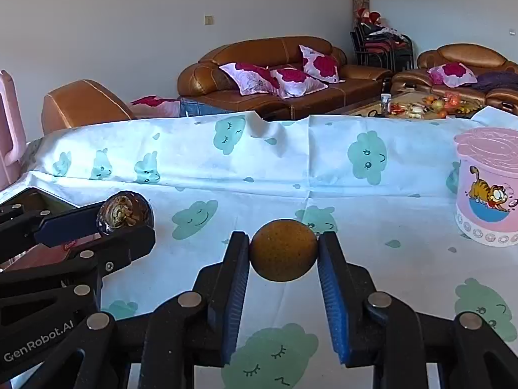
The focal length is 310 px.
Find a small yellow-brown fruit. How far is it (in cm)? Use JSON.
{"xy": [283, 249], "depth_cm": 11.2}
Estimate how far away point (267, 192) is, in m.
0.343
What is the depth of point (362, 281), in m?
0.086
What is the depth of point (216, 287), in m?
0.082
